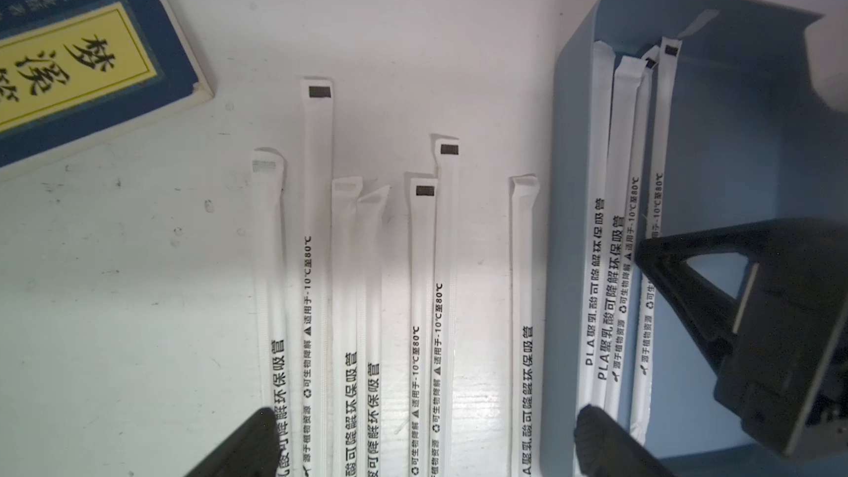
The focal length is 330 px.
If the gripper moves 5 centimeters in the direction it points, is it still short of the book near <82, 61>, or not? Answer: Yes
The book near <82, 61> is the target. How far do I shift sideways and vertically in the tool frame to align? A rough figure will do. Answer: The sideways and vertical offset from the gripper's axis to the book near <82, 61> is 14 centimeters to the left and 9 centimeters up.
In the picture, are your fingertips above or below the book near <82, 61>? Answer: In the picture, the fingertips are below the book near <82, 61>.
